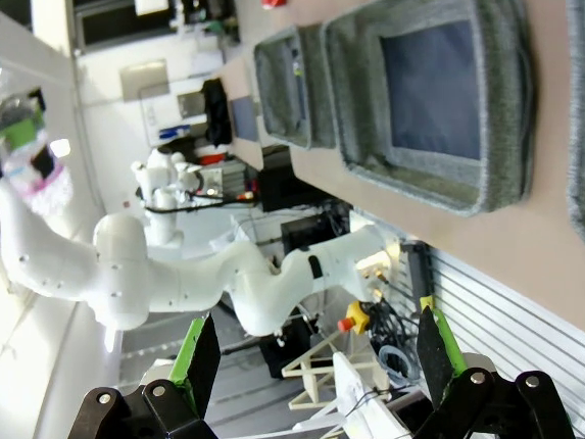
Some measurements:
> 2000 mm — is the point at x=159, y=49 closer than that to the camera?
No
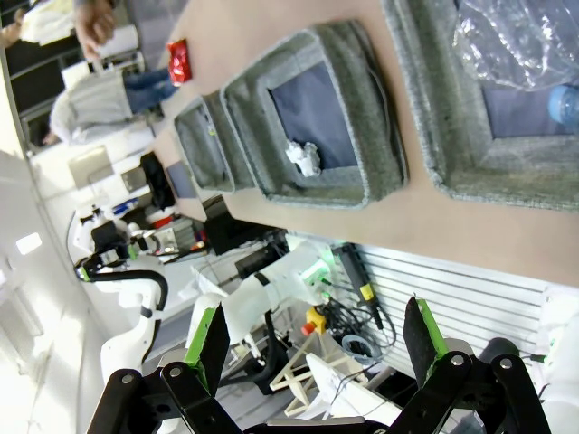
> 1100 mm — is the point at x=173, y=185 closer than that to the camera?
No
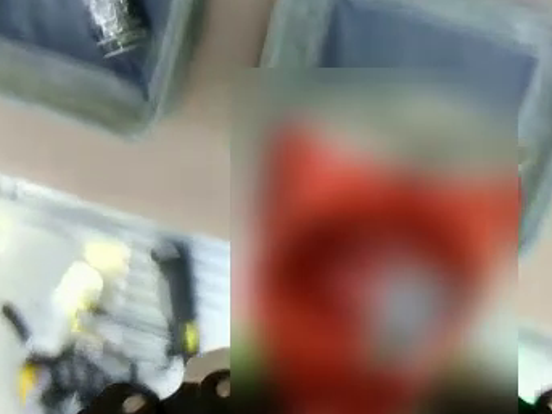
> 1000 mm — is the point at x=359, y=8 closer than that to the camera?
Yes
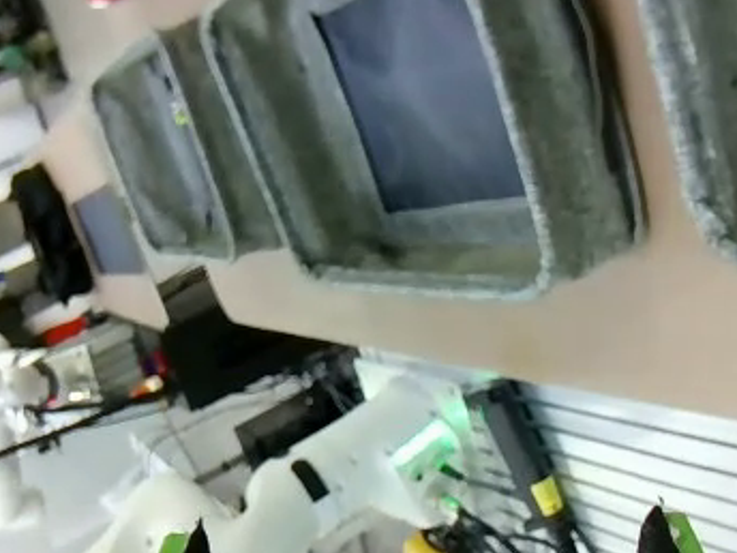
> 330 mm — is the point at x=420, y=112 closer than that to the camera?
No
